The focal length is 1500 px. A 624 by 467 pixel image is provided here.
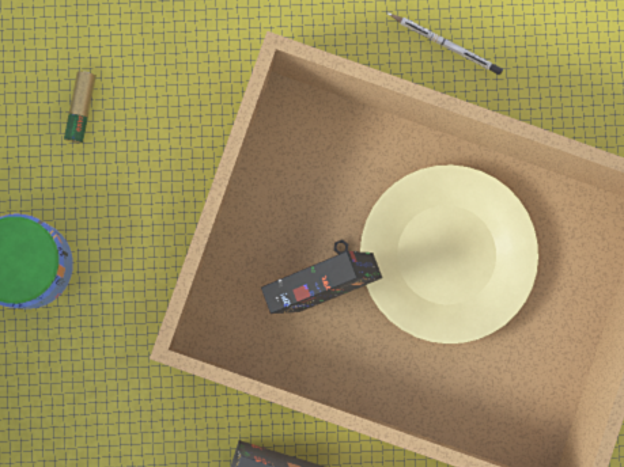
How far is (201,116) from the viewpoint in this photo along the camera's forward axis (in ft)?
4.616

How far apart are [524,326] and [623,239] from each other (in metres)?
0.126

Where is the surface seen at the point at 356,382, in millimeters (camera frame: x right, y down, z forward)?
(42, 139, 1397)

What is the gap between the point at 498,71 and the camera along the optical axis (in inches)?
55.87

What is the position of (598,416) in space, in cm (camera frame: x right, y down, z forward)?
(25.2, 16.1, 132.5)

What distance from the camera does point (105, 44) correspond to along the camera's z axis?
1.406 metres

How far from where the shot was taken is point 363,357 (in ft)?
4.590

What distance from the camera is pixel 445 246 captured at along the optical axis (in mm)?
1406

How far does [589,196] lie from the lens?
4.662 ft

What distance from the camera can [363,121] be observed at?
4.635 feet

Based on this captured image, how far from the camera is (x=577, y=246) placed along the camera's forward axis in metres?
1.417

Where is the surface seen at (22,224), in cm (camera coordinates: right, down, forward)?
(-24.9, -0.8, 128.6)

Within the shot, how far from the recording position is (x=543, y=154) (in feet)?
4.426

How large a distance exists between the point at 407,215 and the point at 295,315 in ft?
0.460
